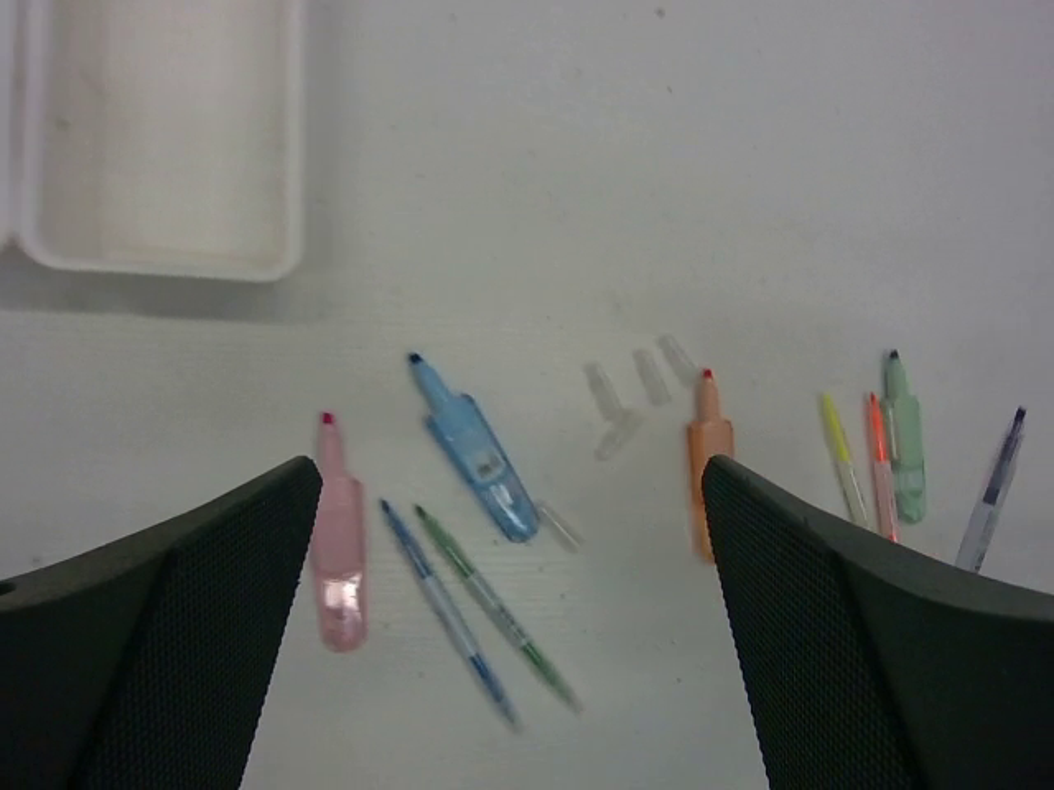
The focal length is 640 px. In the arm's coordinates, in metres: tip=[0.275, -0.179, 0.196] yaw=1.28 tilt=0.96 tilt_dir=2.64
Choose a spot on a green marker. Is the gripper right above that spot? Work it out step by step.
Green marker: pixel (473, 580)
Going straight down, the gripper lands at: (410, 477)
Error right in the picture ~ 0.033 m
Error up in the picture ~ -0.053 m
Picture right, in the arm's axes = (cos(yaw), sin(yaw)) = (cos(1.28), sin(1.28)) = (0.287, 0.958)
Picture up, in the arm's axes = (-sin(yaw), cos(yaw)) = (-0.958, 0.287)
Move = error right * picture right + error up * picture up = 0.033 * (0.287, 0.958) + (-0.053) * (-0.958, 0.287) = (0.060, 0.016) m
New position = tip + move = (0.275, -0.179) + (0.060, 0.016) = (0.335, -0.163) m
Length of the move = sqrt(0.060**2 + 0.016**2) = 0.062 m
Lined up (within 0.02 m)? 0.062 >= 0.02, so no
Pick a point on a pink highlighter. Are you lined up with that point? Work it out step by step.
Pink highlighter: pixel (338, 539)
Going straight down, the gripper lands at: (410, 477)
Error right in the picture ~ -0.035 m
Error up in the picture ~ -0.028 m
Picture right, in the arm's axes = (cos(yaw), sin(yaw)) = (cos(1.28), sin(1.28)) = (0.287, 0.958)
Picture up, in the arm's axes = (-sin(yaw), cos(yaw)) = (-0.958, 0.287)
Move = error right * picture right + error up * picture up = -0.035 * (0.287, 0.958) + (-0.028) * (-0.958, 0.287) = (0.017, -0.042) m
New position = tip + move = (0.275, -0.179) + (0.017, -0.042) = (0.292, -0.221) m
Length of the move = sqrt(0.017**2 + (-0.042)**2) = 0.045 m
Lined up (within 0.02 m)? 0.045 >= 0.02, so no
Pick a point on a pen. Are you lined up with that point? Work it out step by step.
Pen: pixel (440, 601)
Going straight down, the gripper lands at: (410, 477)
Error right in the picture ~ 0.016 m
Error up in the picture ~ -0.063 m
Picture right, in the arm's axes = (cos(yaw), sin(yaw)) = (cos(1.28), sin(1.28)) = (0.287, 0.958)
Picture up, in the arm's axes = (-sin(yaw), cos(yaw)) = (-0.958, 0.287)
Move = error right * picture right + error up * picture up = 0.016 * (0.287, 0.958) + (-0.063) * (-0.958, 0.287) = (0.065, -0.003) m
New position = tip + move = (0.275, -0.179) + (0.065, -0.003) = (0.340, -0.182) m
Length of the move = sqrt(0.065**2 + (-0.003)**2) = 0.065 m
Lined up (within 0.02 m)? 0.065 >= 0.02, so no
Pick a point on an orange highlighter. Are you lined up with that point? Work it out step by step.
Orange highlighter: pixel (712, 436)
Going straight down, the gripper lands at: (410, 477)
Error right in the picture ~ 0.171 m
Error up in the picture ~ 0.023 m
Picture right, in the arm's axes = (cos(yaw), sin(yaw)) = (cos(1.28), sin(1.28)) = (0.287, 0.958)
Picture up, in the arm's axes = (-sin(yaw), cos(yaw)) = (-0.958, 0.287)
Move = error right * picture right + error up * picture up = 0.171 * (0.287, 0.958) + 0.023 * (-0.958, 0.287) = (0.027, 0.170) m
New position = tip + move = (0.275, -0.179) + (0.027, 0.170) = (0.302, -0.009) m
Length of the move = sqrt(0.027**2 + 0.170**2) = 0.172 m
Lined up (within 0.02 m)? 0.172 >= 0.02, so no
